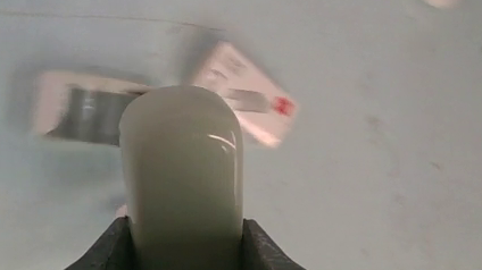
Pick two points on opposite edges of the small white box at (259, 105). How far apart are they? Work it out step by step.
Real span ≈ 5.8 cm
Endpoints: (207, 59), (288, 131)
Apparent span = √((288 - 207)² + (131 - 59)²) = 108 px
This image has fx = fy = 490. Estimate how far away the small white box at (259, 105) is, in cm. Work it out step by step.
Distance = focal length × real span / apparent span = 490 × 5.8 / 108 = 26.3 cm
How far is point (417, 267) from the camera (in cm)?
31.3
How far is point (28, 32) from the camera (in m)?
0.233
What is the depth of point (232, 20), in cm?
27.2
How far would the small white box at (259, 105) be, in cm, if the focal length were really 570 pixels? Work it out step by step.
Distance = focal length × real span / apparent span = 570 × 5.8 / 108 = 30.6 cm
